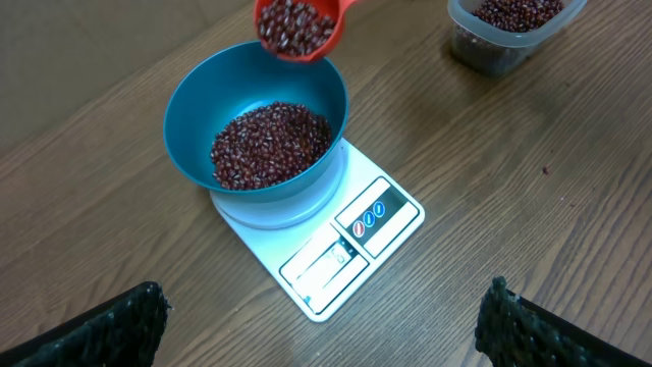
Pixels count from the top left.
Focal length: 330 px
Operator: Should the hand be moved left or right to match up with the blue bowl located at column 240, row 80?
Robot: For the blue bowl located at column 240, row 80, it's left.
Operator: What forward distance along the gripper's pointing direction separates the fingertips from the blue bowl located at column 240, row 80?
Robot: About 29.6 cm along the axis.
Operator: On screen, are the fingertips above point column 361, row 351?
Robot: Yes.
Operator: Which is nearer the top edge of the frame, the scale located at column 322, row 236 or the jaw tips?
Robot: The scale located at column 322, row 236 is nearer the top of the frame than the jaw tips.
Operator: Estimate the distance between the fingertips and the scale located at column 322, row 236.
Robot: The fingertips are 22.6 cm from the scale located at column 322, row 236.
